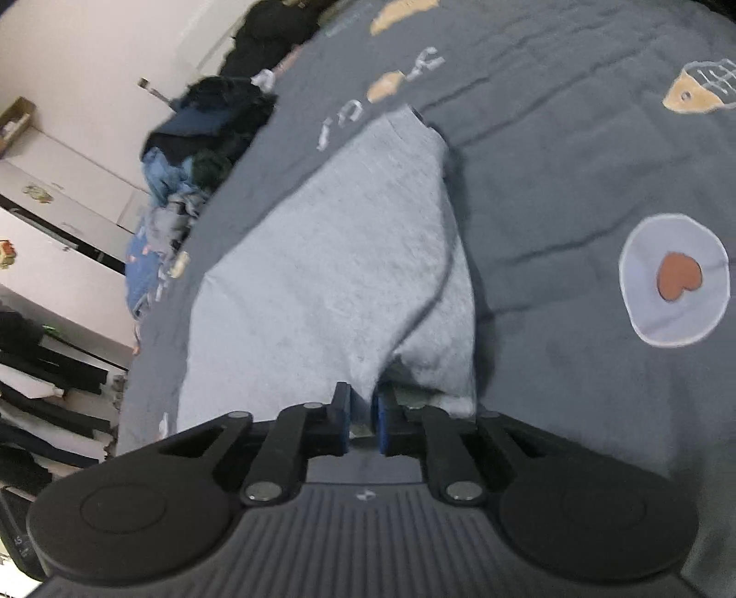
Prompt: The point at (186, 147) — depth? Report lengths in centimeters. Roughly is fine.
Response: approximately 67 cm

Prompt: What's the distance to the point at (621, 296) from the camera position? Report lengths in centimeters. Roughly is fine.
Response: approximately 13 cm

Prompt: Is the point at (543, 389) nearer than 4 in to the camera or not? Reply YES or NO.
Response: NO

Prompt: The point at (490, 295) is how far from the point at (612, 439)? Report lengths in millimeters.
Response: approximately 98 mm

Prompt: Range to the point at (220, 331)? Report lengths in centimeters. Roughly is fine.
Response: approximately 31 cm

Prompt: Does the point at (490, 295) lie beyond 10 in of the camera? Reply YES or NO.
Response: NO

